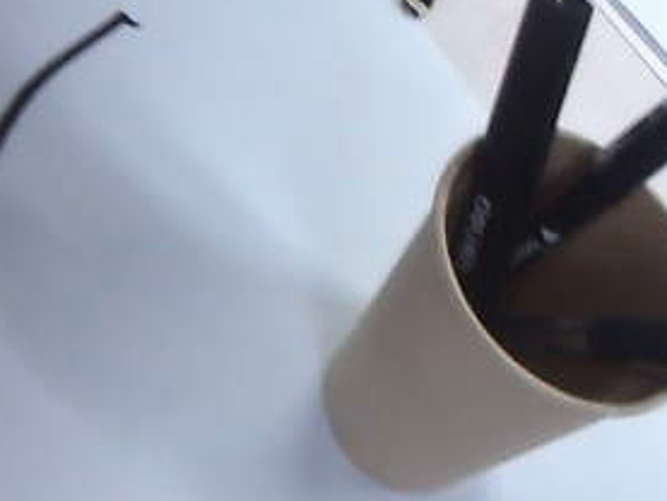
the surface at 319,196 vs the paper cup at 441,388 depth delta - 9.1 cm
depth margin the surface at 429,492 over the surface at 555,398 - 8.0 cm
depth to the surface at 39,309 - 29.7 cm
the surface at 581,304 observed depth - 28.1 cm
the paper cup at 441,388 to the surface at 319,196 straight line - 10.8 cm
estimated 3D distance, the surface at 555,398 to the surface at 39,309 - 13.9 cm
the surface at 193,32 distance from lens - 35.9 cm
